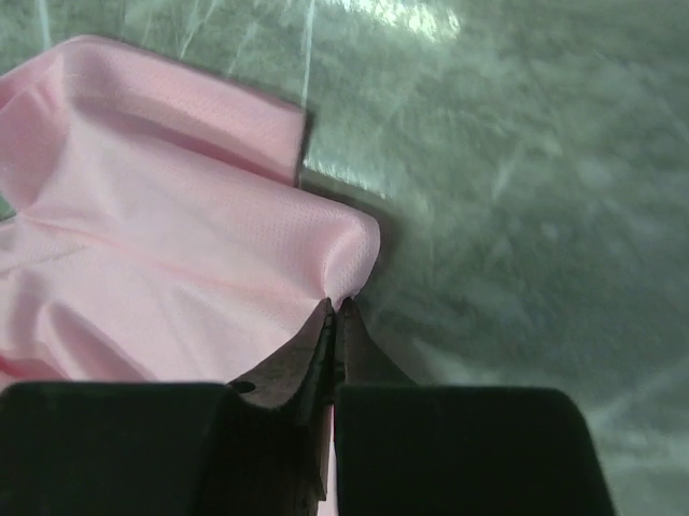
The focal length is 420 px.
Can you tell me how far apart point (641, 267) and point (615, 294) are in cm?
1.0

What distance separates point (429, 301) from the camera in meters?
0.145

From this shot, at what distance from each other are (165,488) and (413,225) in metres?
0.114

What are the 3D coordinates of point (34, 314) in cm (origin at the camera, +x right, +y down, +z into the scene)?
(-16.4, 3.0, 21.6)

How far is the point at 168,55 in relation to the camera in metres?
0.141

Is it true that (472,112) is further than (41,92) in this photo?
No

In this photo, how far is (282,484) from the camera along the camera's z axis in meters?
0.058

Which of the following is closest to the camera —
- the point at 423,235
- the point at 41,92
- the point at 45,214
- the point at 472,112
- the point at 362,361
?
the point at 362,361

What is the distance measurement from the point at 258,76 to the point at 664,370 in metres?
0.153

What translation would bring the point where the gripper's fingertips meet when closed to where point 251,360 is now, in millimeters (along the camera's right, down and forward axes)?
(-38, 26, 29)

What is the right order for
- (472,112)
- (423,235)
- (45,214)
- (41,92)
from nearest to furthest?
(472,112)
(423,235)
(41,92)
(45,214)

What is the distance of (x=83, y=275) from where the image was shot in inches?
7.67

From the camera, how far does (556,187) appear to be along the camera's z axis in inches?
4.55

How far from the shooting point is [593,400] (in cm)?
13.8

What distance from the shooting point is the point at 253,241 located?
15.0cm

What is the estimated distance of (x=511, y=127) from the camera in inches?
4.46

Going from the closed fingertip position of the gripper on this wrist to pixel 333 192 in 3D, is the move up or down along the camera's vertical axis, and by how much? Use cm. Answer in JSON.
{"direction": "up", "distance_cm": 3.9}

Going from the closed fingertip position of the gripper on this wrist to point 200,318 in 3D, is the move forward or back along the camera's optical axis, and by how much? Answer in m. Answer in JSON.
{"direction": "forward", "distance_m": 0.029}

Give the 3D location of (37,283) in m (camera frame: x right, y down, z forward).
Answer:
(-0.156, 0.014, 0.206)

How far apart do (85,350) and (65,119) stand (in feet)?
0.382

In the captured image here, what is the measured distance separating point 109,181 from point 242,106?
2.60 inches

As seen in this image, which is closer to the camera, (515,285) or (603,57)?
(603,57)

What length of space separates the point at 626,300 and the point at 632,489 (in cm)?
7.6

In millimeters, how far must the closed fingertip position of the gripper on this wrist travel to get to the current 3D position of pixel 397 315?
22

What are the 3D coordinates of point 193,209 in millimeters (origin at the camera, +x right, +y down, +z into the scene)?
(-58, -17, 154)

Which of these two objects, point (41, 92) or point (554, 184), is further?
point (41, 92)

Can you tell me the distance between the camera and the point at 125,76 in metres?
0.146
